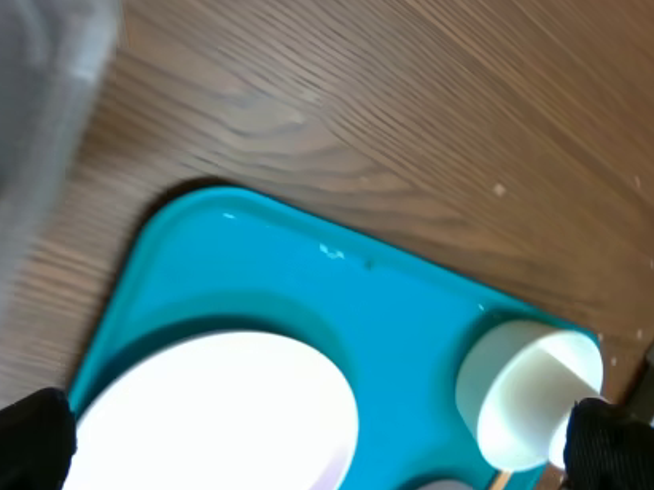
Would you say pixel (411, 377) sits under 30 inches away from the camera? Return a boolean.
True
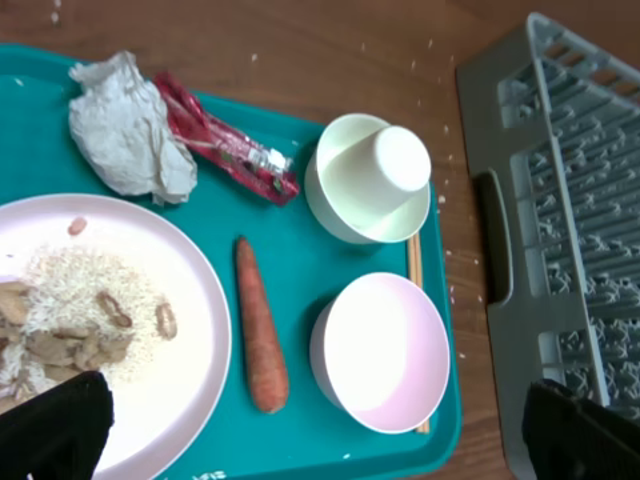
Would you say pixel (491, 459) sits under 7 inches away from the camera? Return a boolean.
False
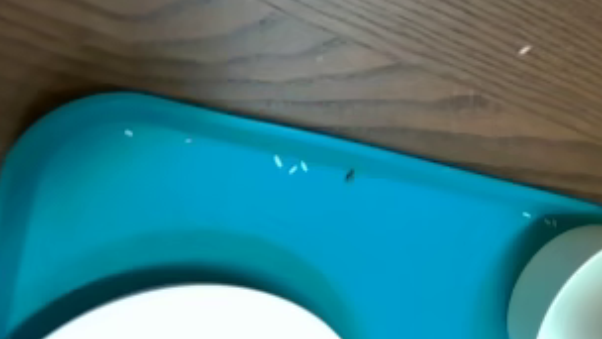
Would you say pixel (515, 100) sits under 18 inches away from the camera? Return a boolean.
True
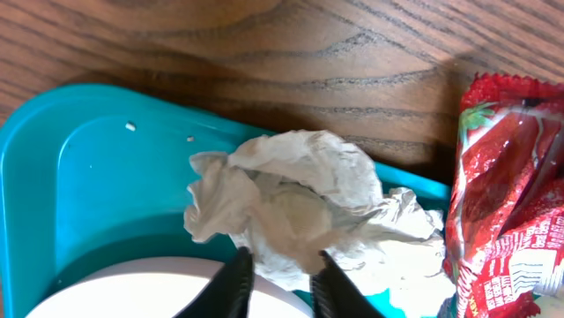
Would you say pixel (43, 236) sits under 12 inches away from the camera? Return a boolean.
True
